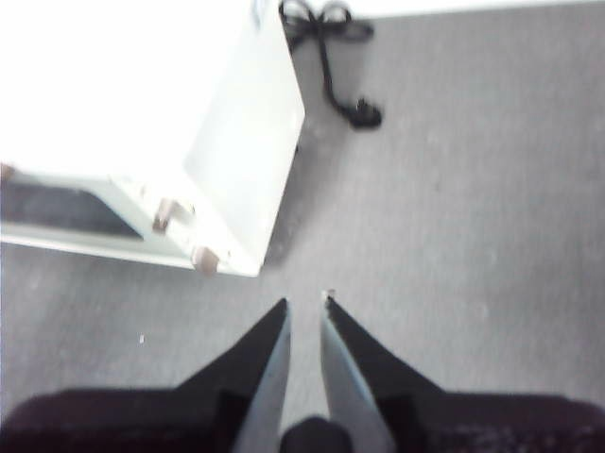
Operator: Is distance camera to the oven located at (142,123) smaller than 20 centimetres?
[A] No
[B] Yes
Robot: [A] No
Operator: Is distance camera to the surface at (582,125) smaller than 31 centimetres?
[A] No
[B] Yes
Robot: [A] No
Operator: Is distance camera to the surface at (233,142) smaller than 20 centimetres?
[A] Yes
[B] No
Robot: [B] No
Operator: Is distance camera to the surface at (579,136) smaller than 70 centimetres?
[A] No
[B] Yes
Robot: [B] Yes
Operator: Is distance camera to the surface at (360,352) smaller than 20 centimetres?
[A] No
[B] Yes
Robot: [B] Yes
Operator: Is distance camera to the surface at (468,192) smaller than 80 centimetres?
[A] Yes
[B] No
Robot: [A] Yes
